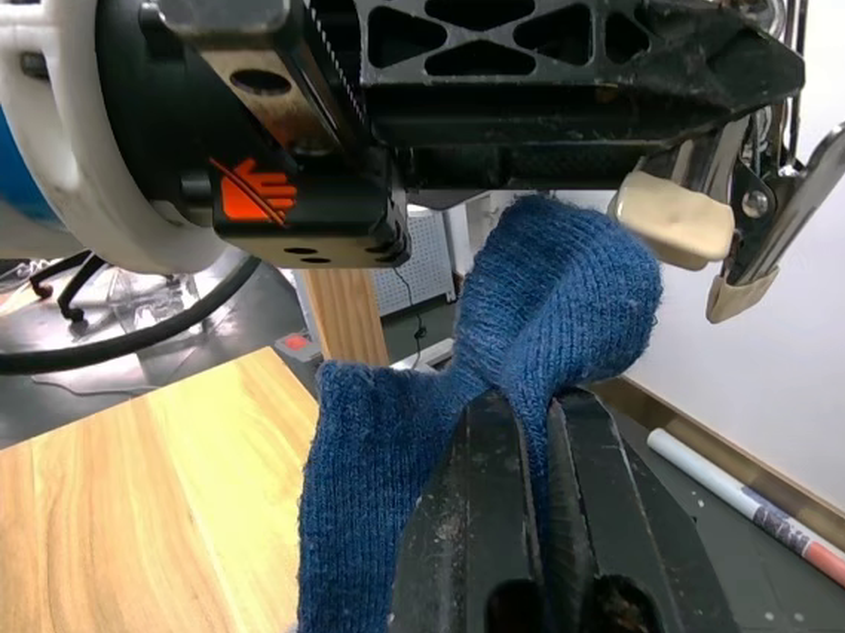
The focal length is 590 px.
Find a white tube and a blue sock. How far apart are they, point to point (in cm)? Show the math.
White tube: pixel (770, 519), depth ≈ 101.0 cm
Blue sock: pixel (559, 300), depth ≈ 10.2 cm
Offset in the image plane ≈ 59.5 cm
Depth offset = 101.0 − 10.2 = 90.8 cm
Total distance = √(offset in the image plane² + depth offset²) = √(59.5² + 90.8²) = 108.6 cm
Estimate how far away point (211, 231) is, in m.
0.12
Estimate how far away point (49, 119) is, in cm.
8.7
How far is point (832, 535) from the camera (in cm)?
94.8
